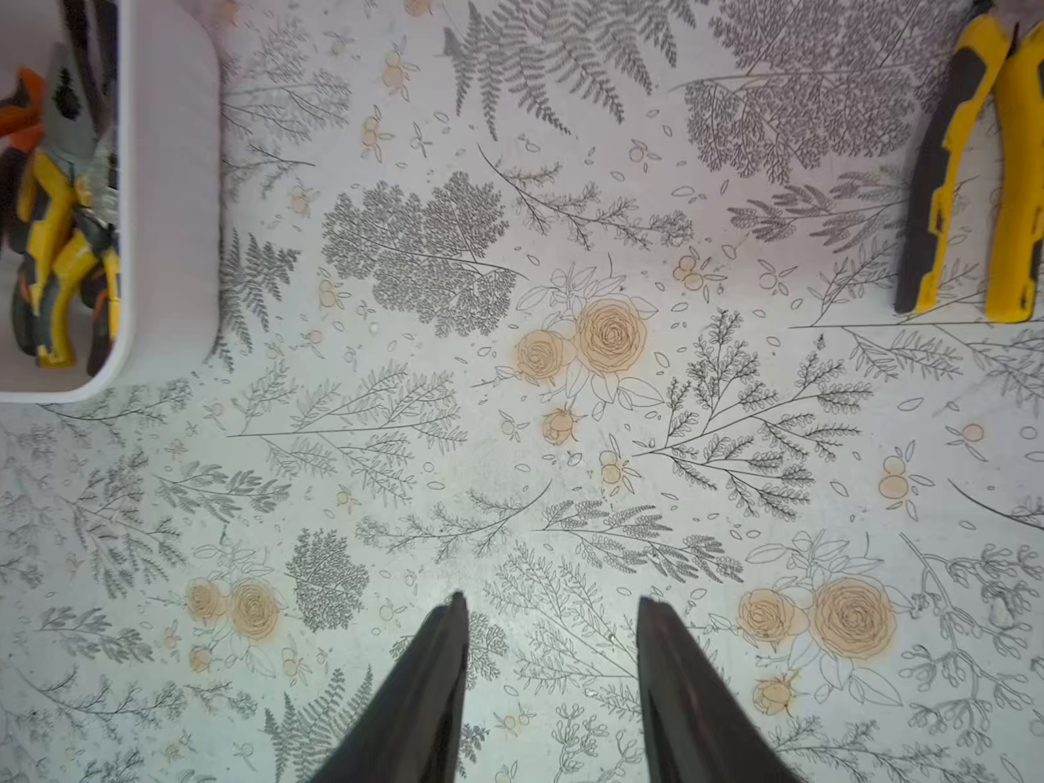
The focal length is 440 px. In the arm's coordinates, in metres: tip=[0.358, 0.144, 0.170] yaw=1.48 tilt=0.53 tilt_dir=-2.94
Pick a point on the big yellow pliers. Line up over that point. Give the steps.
Big yellow pliers: at (1006, 47)
Spot straight below the gripper: (595, 491)
Offset right in the picture ≈ 0.185 m
Offset up in the picture ≈ 0.197 m
Picture right, in the arm's axes = (cos(yaw), sin(yaw)) = (cos(1.48), sin(1.48)) = (0.091, 0.996)
Picture up, in the arm's axes = (-sin(yaw), cos(yaw)) = (-0.996, 0.091)
Move = offset right × picture right + offset up × picture up = 0.185 × (0.091, 0.996) + 0.197 × (-0.996, 0.091) = (-0.179, 0.202) m
Target = tip + move = (0.358, 0.144) + (-0.179, 0.202) = (0.179, 0.346) m
Length of the move = √((-0.179)² + 0.202²) = 0.270 m
Already lined up (within 0.02 m)? 0.270 ≥ 0.02, so no
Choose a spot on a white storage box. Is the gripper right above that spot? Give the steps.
White storage box: at (166, 58)
Spot straight below the gripper: (595, 491)
Offset right in the picture ≈ -0.243 m
Offset up in the picture ≈ 0.229 m
Picture right, in the arm's axes = (cos(yaw), sin(yaw)) = (cos(1.48), sin(1.48)) = (0.091, 0.996)
Picture up, in the arm's axes = (-sin(yaw), cos(yaw)) = (-0.996, 0.091)
Move = offset right × picture right + offset up × picture up = -0.243 × (0.091, 0.996) + 0.229 × (-0.996, 0.091) = (-0.250, -0.221) m
Target = tip + move = (0.358, 0.144) + (-0.250, -0.221) = (0.108, -0.077) m
Length of the move = √((-0.250)² + (-0.221)²) = 0.334 m
Lined up (within 0.02 m)? 0.334 ≥ 0.02, so no
